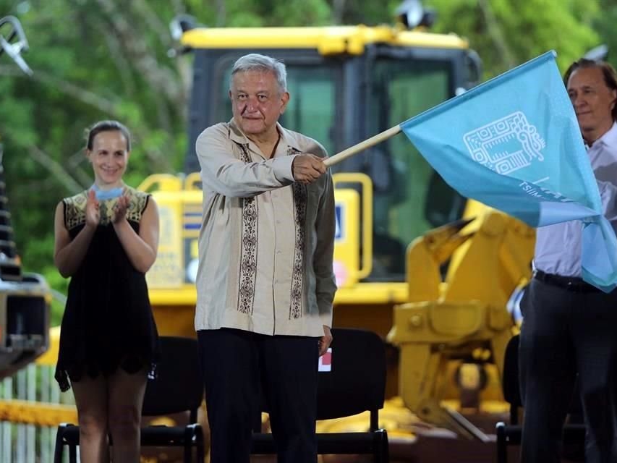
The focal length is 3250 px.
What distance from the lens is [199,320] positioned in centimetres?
1056

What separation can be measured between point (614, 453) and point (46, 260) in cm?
3583

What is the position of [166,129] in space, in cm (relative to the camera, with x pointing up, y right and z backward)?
(152, -210, -4816)

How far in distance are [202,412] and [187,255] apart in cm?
170

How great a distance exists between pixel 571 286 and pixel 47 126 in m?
38.2

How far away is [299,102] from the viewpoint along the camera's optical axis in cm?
2220

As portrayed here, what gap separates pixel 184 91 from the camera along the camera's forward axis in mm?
47193

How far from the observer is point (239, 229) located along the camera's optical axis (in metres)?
10.5

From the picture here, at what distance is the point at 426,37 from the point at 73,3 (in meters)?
24.4

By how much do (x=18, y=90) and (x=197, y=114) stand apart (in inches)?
1015

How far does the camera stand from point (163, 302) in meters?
21.1

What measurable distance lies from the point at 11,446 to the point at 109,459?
1726 cm

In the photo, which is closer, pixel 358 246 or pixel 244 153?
pixel 244 153

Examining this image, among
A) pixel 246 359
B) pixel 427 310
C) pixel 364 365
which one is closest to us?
pixel 246 359

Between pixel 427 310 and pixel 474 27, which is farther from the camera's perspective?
pixel 474 27

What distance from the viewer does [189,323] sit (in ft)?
71.2

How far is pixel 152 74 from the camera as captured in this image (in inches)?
1865

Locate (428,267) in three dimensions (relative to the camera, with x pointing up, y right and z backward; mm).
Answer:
(-218, 732, -19810)

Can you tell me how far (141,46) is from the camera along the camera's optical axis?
4754cm

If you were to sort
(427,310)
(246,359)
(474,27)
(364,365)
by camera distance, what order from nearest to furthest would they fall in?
1. (246,359)
2. (364,365)
3. (427,310)
4. (474,27)

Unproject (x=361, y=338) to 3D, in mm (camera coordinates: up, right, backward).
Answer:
(-472, 232, -14273)

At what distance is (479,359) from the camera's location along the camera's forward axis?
1958 centimetres

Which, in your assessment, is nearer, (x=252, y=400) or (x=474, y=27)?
(x=252, y=400)
